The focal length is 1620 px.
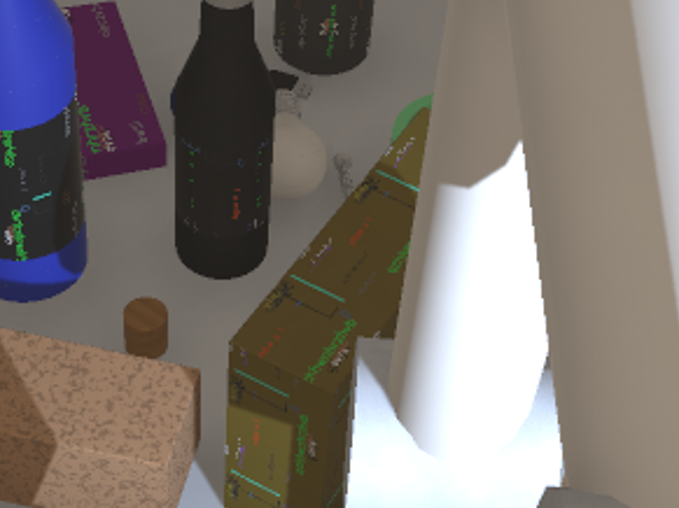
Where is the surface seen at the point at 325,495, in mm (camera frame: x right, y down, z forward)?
(-7, 131, 883)

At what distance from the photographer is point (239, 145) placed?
0.966 meters

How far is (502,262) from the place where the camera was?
59.4 cm

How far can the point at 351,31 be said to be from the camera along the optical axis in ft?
3.802

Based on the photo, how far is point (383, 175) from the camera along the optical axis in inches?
35.82

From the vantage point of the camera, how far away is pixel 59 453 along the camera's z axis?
2.908 feet

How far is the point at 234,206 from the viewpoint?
1005 mm

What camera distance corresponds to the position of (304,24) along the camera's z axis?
3.777 feet

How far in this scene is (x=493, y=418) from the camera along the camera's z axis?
67.8 centimetres

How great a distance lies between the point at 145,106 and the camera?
3.687ft
